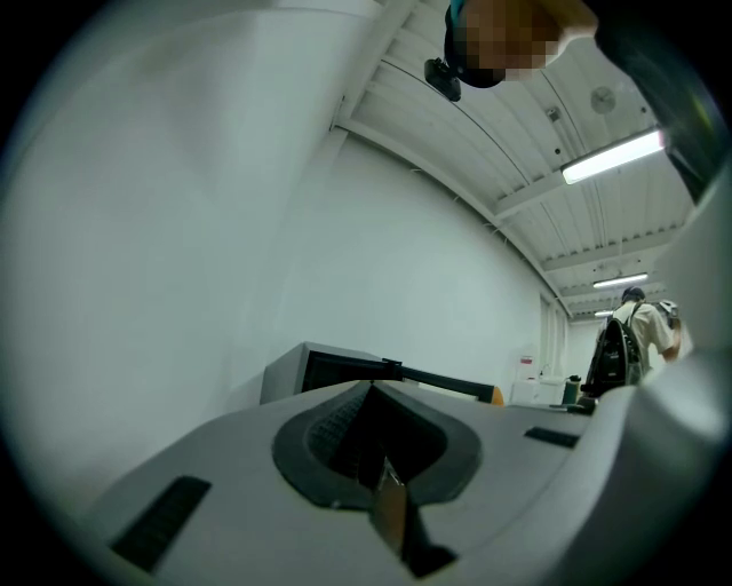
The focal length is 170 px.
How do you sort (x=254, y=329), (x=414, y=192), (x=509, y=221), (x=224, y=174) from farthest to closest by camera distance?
1. (x=509, y=221)
2. (x=414, y=192)
3. (x=254, y=329)
4. (x=224, y=174)

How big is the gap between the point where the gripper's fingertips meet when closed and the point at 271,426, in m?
0.073

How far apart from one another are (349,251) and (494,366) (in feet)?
6.341

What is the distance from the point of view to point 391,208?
47.86 inches

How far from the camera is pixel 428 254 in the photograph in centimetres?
130.1

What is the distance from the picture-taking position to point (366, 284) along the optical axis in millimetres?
1063

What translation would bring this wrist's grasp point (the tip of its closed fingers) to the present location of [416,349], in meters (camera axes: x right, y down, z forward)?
(0.344, 0.350, 1.053)

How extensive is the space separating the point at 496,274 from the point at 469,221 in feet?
2.219

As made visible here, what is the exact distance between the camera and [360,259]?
3.503 feet

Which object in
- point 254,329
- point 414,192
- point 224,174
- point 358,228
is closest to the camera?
point 224,174

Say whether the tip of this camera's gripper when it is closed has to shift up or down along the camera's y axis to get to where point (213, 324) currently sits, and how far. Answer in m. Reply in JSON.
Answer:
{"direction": "down", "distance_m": 0.051}

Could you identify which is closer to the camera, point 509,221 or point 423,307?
point 423,307

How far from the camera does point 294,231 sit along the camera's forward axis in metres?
0.884

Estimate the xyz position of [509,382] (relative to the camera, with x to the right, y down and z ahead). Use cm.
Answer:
(184.8, 117.2, 171.3)

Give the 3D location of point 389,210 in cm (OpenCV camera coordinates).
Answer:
(16.6, -61.7, 120.7)

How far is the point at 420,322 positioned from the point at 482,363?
37.55 inches

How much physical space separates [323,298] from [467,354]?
1332mm

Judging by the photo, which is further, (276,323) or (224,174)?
(276,323)

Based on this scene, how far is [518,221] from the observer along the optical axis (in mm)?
1683

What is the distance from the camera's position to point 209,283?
39.4 cm

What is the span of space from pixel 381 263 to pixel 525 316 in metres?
2.333

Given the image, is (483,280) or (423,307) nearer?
(423,307)

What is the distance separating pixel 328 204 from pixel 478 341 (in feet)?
5.677

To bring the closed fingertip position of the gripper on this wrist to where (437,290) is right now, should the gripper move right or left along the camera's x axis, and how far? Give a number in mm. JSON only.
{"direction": "right", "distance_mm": 542}

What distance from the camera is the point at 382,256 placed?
1132 mm

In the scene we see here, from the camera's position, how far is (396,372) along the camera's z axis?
2.161ft

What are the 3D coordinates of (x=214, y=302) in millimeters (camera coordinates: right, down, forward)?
(-481, 31, 440)
